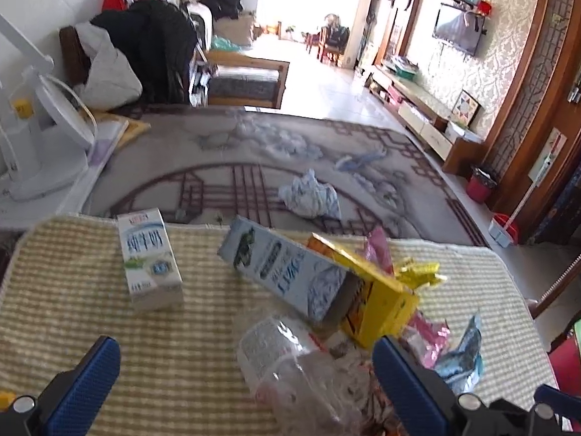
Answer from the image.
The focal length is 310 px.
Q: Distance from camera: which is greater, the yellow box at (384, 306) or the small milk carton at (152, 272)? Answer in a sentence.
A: Comparing the yellow box at (384, 306) with the small milk carton at (152, 272), the object at greater depth is the small milk carton.
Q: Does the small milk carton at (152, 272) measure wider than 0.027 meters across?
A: yes
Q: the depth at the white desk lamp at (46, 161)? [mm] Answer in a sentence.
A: The white desk lamp at (46, 161) has a depth from the camera of 404 millimeters.
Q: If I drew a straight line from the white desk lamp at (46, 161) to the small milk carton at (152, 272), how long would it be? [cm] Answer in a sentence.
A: The estimated distance from the small milk carton at (152, 272) to the white desk lamp at (46, 161) is 30 centimeters.
